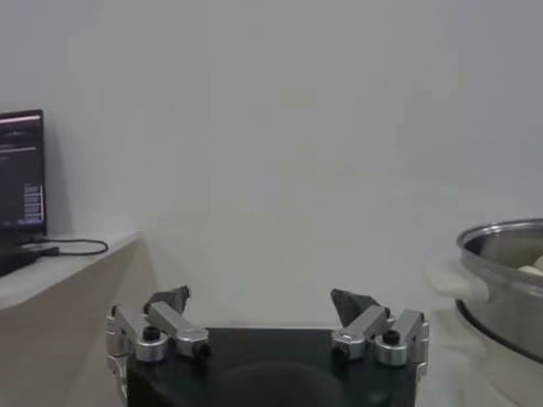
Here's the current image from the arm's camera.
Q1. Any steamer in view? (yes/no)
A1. Yes

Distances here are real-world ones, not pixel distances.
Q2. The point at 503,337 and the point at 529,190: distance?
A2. 41.2 cm

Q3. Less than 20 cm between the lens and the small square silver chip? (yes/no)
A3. Not in this picture

